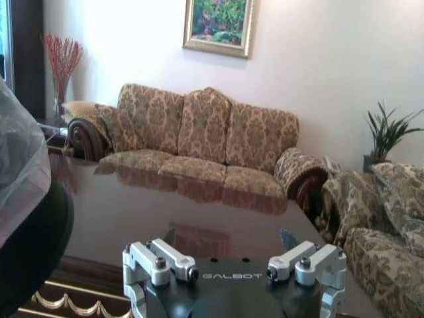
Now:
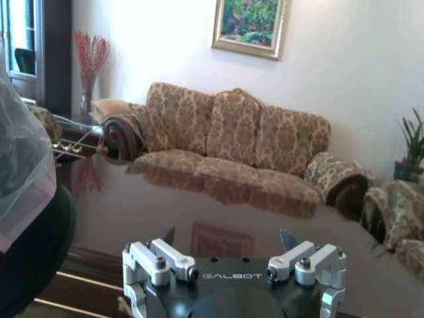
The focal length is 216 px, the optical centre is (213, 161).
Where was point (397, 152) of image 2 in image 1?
[365, 146]
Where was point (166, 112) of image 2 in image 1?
[137, 113]
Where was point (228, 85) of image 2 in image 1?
[200, 85]
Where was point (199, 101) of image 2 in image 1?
[169, 101]
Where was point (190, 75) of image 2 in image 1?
[162, 75]
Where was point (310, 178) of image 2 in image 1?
[278, 173]
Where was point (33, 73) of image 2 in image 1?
[2, 76]
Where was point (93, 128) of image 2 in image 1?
[60, 130]
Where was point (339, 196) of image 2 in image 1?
[300, 189]
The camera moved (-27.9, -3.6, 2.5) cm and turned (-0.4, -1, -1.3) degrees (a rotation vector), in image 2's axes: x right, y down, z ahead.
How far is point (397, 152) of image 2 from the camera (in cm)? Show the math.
Match in image 1: (365, 146)
Lens distortion: small
Without the rotation = (365, 146) rotated by (0.4, 1, 1.3) degrees = (371, 148)
Shift in x = 371 - 397 = -26 px
Pixels from centre = 371 - 213 = 158 px
Depth = (focal length * move right - pixels from centre * move ahead) / shift = (216 * (-27.9) - 158 * 2.5) / (-26) = (-6026.4 - 395) / (-26) = -6421.4 / (-26) = 247.0 cm
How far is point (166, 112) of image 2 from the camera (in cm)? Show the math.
Match in image 1: (137, 113)
Lens distortion: small, but non-square pixels can throw off triangulation
Estimated depth: about 239.2 cm
